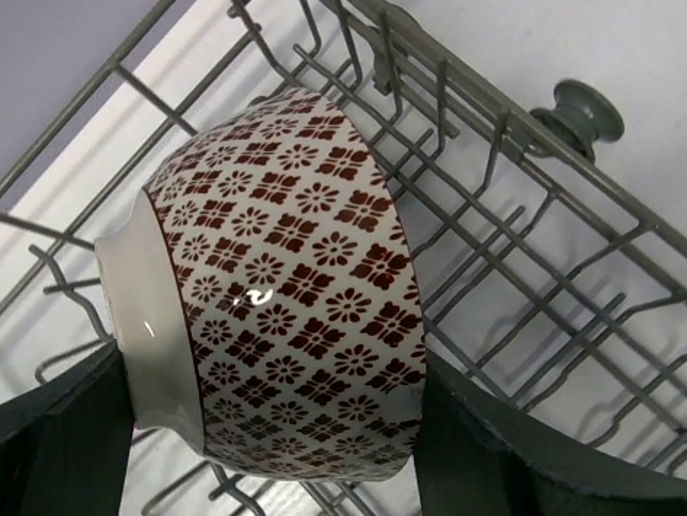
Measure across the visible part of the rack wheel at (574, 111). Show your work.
True size ≈ 2.6 cm
Edges: (554, 94), (611, 141)
Size in pixels = √((611 - 554)² + (141 - 94)²) = 74 px
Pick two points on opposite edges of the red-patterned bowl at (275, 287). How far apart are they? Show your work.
True size ≈ 6.7 cm
Edges: (118, 340), (412, 265)
Size in pixels = √((412 - 118)² + (340 - 265)²) = 303 px
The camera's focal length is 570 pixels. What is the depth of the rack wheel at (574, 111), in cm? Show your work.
Distance = focal length × true size / size in pixels = 570 × 2.6 / 74 = 20.0 cm
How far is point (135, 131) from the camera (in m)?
0.328
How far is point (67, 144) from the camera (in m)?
0.335
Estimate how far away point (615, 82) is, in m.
0.274
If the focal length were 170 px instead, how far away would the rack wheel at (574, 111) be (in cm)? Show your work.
Distance = focal length × true size / size in pixels = 170 × 2.6 / 74 = 6.0 cm
